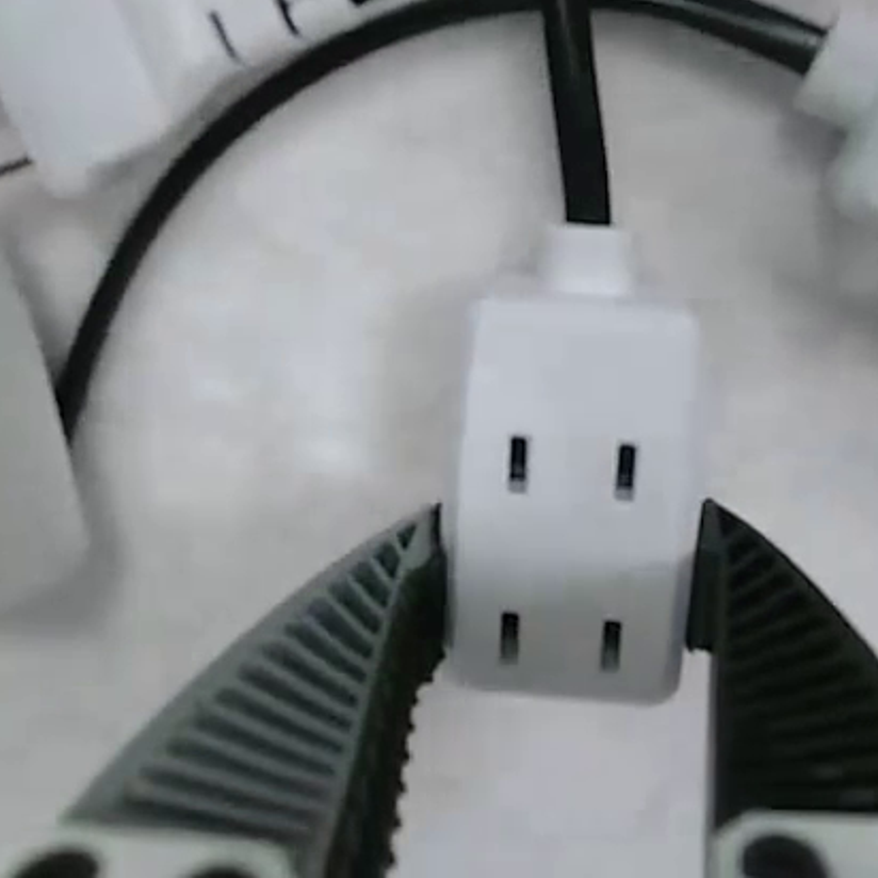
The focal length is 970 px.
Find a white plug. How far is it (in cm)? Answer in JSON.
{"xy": [572, 521], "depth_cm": 10.6}
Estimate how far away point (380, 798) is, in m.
0.088
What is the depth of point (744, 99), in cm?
10.1
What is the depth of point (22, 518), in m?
0.116
